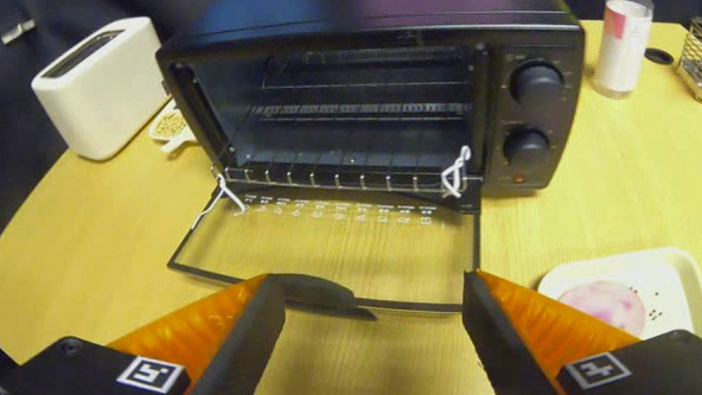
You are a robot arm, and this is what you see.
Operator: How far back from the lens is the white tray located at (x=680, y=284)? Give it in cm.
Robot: Maybe 24.0 cm.
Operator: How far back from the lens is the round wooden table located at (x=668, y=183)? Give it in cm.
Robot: Maybe 30.9 cm.
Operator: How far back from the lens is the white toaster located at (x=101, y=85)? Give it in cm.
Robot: Maybe 44.7 cm.
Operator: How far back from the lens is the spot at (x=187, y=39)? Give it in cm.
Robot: Maybe 28.2 cm.
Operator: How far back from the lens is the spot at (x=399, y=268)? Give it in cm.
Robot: Maybe 33.7 cm.
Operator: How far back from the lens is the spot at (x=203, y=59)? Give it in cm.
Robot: Maybe 27.7 cm.
